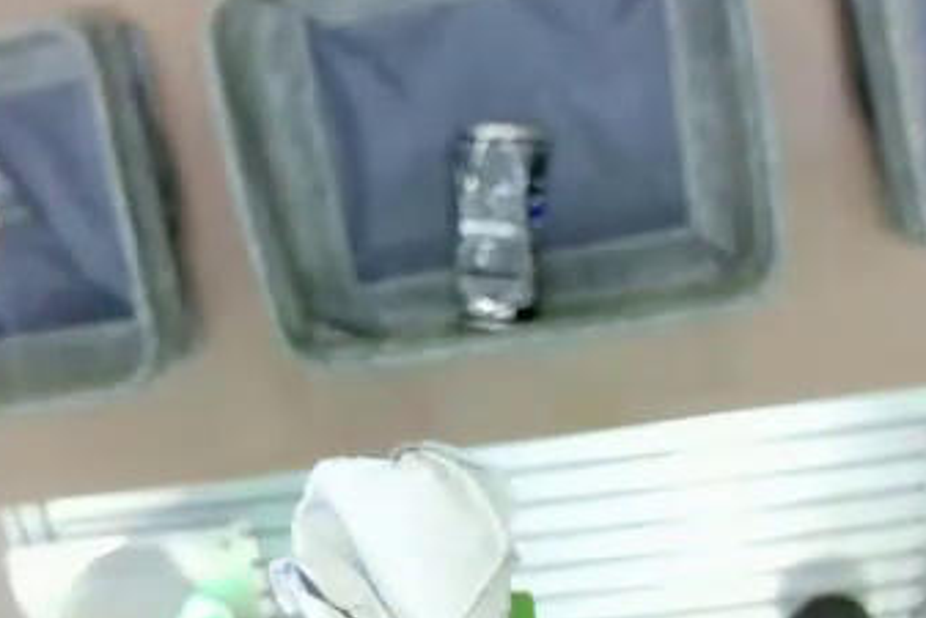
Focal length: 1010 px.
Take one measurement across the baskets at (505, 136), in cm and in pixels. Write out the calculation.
True span ≈ 28.7 cm
Opposite edges: (236, 187), (763, 89)
Span in the image = sqrt((763 - 236)^2 + (187 - 89)^2) = 536 px
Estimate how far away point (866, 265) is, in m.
0.584
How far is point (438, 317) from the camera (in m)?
0.615
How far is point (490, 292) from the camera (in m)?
0.567
